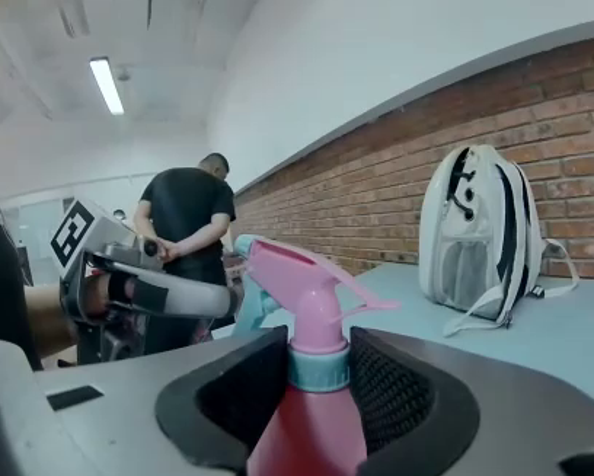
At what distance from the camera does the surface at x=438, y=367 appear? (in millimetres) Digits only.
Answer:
61
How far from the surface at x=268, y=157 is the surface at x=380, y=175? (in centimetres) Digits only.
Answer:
99.5
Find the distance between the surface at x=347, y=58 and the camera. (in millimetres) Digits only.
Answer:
789
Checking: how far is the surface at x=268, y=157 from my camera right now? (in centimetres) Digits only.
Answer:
165.7
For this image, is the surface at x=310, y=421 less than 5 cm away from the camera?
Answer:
Nope
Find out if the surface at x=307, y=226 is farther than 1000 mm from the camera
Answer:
Yep
